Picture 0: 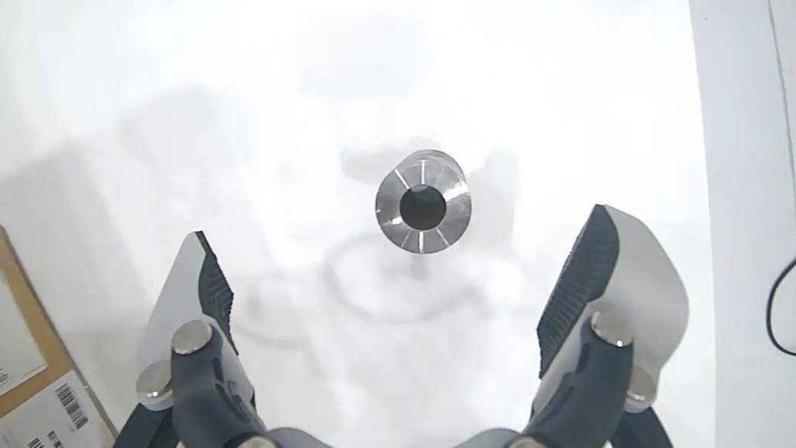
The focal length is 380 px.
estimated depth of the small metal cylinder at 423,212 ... 14.3 cm
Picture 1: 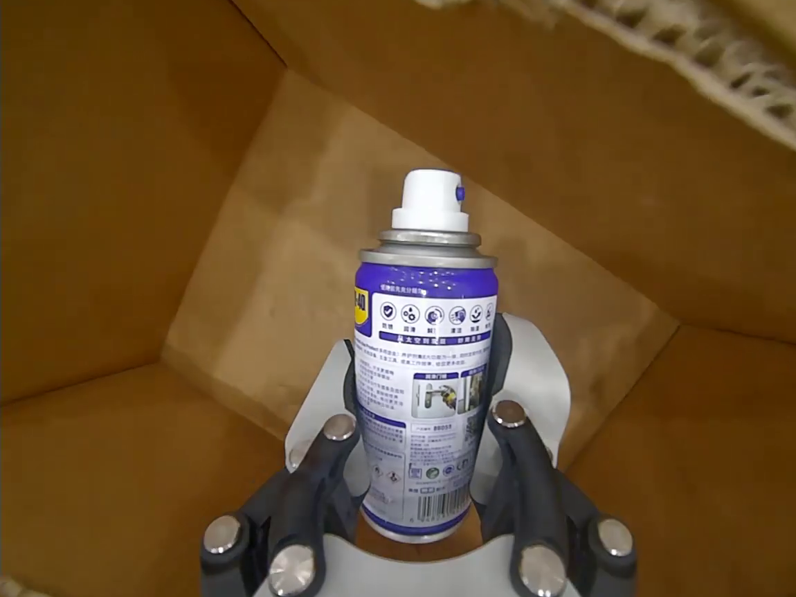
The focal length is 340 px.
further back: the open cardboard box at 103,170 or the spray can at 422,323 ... the open cardboard box
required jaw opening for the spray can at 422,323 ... 4.3 cm
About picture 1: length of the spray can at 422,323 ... 12.0 cm
